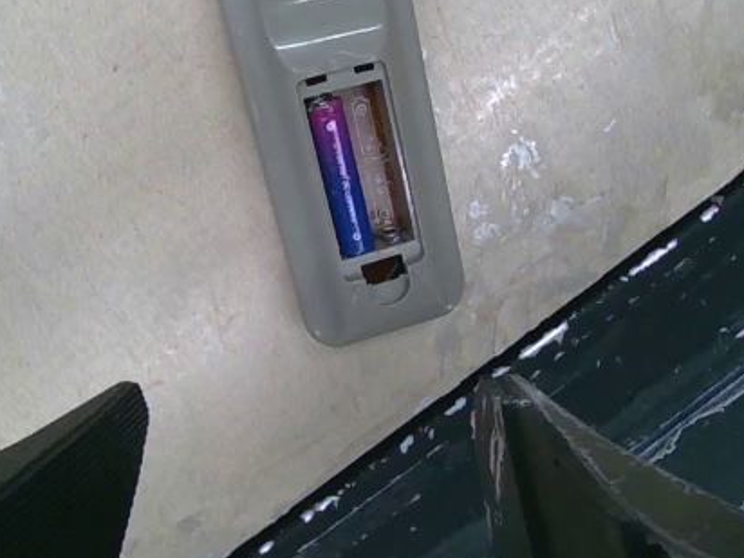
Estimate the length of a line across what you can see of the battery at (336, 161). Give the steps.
True size ~ 4.4 cm
Opposite edges: (321, 96), (359, 254)
Size in the image = sqrt((359 - 321)**2 + (254 - 96)**2) = 163 px
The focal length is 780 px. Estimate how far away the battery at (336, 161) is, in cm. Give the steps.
Depth = focal length * true size / size in the image = 780 * 4.4 / 163 = 21.1 cm
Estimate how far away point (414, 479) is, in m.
0.262
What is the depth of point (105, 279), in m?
0.220
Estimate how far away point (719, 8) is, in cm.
24.0
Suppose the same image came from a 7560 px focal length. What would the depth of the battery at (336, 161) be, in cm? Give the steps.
Depth = focal length * true size / size in the image = 7560 * 4.4 / 163 = 204.1 cm
